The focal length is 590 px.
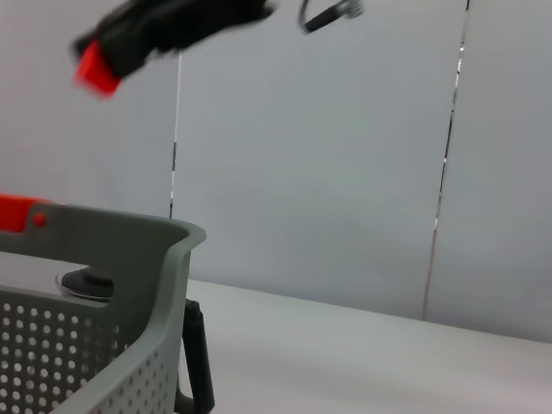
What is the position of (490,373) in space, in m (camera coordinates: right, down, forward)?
(0.229, 0.179, 0.643)

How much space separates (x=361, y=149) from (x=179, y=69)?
28.5 cm

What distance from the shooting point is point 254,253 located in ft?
2.820

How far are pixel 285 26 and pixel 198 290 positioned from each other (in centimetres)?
38.4

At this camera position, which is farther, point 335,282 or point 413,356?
point 335,282

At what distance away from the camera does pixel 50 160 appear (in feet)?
2.962

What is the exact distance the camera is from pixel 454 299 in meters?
0.811

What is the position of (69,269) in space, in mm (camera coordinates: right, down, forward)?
(-224, 68, 639)

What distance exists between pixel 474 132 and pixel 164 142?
0.430 meters

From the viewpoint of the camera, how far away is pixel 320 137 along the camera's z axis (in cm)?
81.6

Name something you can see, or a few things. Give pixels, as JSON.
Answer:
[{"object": "small red block", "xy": [96, 69]}]

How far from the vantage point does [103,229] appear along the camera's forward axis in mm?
367

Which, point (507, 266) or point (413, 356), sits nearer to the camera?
point (413, 356)

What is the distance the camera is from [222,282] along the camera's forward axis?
2.872ft

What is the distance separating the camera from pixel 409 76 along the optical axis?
30.77 inches

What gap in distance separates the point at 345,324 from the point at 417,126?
278mm

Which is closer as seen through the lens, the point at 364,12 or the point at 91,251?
the point at 91,251

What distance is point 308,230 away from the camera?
83.8 centimetres
